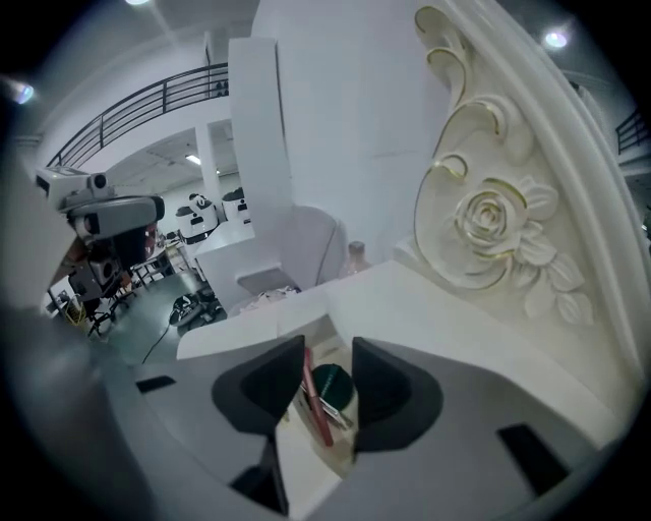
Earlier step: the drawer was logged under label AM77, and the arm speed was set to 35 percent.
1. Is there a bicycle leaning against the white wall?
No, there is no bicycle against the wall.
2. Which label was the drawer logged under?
The drawer was logged under label AM77.
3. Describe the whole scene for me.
White furniture with a carved rose and gold trim fills the right side, and a gripper is in the foreground. Behind it are a pale chair, white walls and a curved balcony with a dark railing. On the left there is robotic equipment, with a cluttered work area beyond it.
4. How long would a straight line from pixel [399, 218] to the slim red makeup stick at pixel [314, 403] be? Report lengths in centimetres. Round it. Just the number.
28
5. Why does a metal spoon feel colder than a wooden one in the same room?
Metal conducts heat away from your hand faster than wood does.
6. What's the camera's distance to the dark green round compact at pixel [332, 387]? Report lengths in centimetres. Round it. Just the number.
14
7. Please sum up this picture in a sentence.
A gripper with two dark fingers reaches over a small open compartment in white furniture, inside a large white room with a balcony.
